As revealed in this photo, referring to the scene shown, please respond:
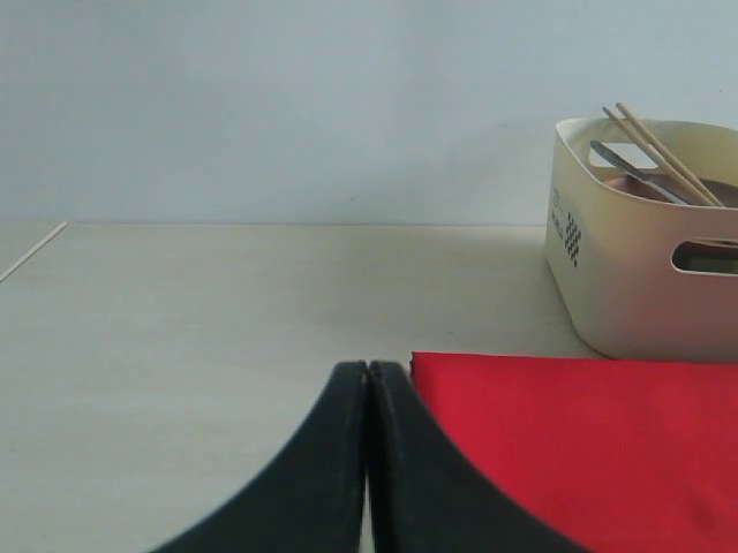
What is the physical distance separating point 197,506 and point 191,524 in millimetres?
12

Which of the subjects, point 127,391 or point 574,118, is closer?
point 127,391

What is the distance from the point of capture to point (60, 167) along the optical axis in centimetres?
67.2

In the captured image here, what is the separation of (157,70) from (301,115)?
0.159 metres

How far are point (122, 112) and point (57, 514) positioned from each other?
442 mm

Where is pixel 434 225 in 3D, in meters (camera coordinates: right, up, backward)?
(0.082, 0.032, -0.696)

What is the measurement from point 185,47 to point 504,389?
0.468 m

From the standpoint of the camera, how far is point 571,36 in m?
0.590

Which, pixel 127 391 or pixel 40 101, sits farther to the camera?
pixel 40 101

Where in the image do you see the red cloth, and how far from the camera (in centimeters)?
(599,445), 37.1 centimeters

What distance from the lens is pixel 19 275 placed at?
58.7 centimetres

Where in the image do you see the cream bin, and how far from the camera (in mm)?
(630, 288), 429 mm

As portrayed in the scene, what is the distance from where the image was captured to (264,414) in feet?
1.335

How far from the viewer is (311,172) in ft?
2.193

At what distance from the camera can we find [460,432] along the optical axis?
0.378m

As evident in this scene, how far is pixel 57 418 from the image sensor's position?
0.405 m

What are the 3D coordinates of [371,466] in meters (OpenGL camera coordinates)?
(0.001, -0.038, -0.101)

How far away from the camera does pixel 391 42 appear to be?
59.4 cm

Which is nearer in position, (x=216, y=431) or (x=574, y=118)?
(x=216, y=431)

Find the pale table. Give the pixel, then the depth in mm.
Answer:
(208, 335), 492 mm
